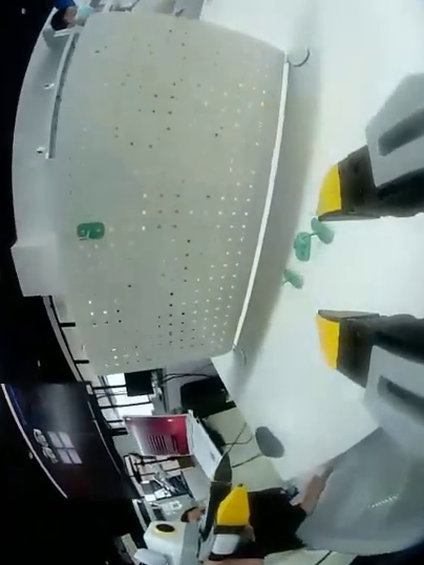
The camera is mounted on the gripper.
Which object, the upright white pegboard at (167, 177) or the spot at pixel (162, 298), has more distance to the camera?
the spot at pixel (162, 298)
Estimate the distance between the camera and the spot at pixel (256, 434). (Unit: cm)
~48.5 cm
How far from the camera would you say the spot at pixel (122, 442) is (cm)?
~438.1 cm
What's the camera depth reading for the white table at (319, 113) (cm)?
~23.5 cm
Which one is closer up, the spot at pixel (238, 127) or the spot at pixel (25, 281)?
the spot at pixel (238, 127)
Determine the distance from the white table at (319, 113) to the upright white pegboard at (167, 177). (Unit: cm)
~26.1 cm
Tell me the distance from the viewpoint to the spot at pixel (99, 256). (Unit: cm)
~31.8 cm
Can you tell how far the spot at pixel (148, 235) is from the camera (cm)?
~33.5 cm
